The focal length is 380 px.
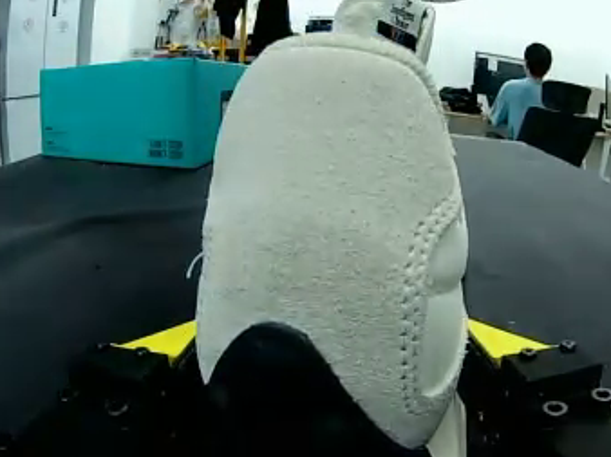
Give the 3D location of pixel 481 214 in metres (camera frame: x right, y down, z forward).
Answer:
(0.173, -0.011, 0.349)

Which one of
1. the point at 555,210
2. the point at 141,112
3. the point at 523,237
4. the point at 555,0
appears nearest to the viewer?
the point at 523,237

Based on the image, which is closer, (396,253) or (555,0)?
(396,253)

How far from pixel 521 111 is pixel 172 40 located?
10.032 ft

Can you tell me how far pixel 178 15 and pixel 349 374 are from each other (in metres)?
3.833

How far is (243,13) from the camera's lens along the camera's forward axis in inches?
88.51

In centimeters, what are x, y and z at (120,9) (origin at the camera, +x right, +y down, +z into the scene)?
(-186.4, -203.0, 294.2)

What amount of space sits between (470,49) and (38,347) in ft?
10.883

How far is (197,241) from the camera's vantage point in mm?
273

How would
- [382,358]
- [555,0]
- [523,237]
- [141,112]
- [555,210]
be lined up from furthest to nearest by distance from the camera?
[555,0], [141,112], [555,210], [523,237], [382,358]

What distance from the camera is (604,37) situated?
92.43 inches

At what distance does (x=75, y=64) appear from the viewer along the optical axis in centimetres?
268.1

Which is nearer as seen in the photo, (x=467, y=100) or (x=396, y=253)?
(x=396, y=253)

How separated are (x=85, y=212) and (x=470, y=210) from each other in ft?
1.208

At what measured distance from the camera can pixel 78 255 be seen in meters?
0.232

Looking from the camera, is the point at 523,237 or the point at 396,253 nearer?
the point at 396,253

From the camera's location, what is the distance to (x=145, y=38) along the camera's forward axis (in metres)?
3.222

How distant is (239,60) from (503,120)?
1812 millimetres

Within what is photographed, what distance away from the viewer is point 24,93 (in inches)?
88.33

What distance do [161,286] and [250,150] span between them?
0.164 m

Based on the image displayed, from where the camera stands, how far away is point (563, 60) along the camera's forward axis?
2.531 metres

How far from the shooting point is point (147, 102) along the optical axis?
44.1cm

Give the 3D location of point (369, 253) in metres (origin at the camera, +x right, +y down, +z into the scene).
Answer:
(0.011, 0.004, 0.064)
